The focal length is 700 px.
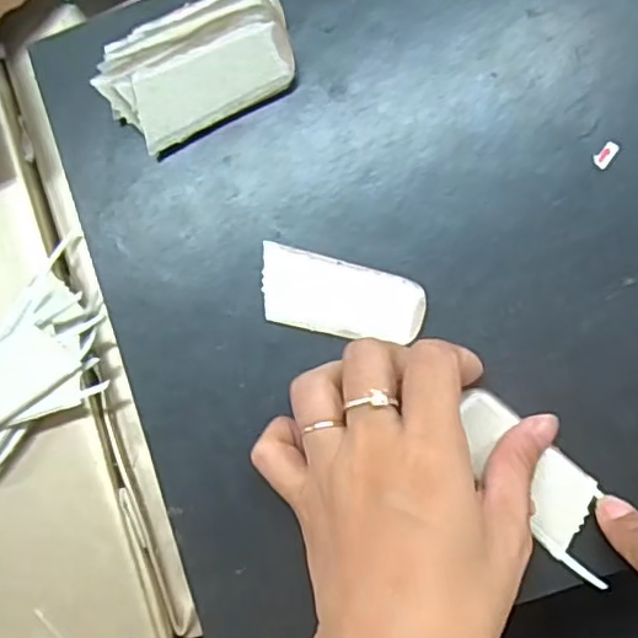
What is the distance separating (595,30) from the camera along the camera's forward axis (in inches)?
11.85

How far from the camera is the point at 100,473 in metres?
0.323

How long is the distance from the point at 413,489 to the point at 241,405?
0.098m

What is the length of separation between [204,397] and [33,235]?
0.403 feet

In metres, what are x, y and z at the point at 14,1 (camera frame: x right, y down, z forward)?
(-0.142, -0.147, 0.329)

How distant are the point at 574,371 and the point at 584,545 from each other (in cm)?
7.0

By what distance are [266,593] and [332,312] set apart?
0.400 feet

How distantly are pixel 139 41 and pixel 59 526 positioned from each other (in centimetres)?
22.1

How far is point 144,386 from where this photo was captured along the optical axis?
0.305 meters

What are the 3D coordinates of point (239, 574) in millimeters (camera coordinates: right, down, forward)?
(-34, 109, 294)

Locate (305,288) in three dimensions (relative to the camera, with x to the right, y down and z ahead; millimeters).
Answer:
(-6, -13, 301)

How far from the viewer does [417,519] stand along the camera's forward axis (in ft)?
0.742

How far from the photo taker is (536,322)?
29.2cm

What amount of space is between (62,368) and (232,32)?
162 millimetres

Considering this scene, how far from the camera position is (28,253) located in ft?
1.110

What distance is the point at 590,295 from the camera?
11.49 inches

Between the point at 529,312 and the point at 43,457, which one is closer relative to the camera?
the point at 529,312

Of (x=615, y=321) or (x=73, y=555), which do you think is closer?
(x=615, y=321)

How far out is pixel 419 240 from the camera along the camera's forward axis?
300 millimetres

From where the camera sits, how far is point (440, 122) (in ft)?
0.997
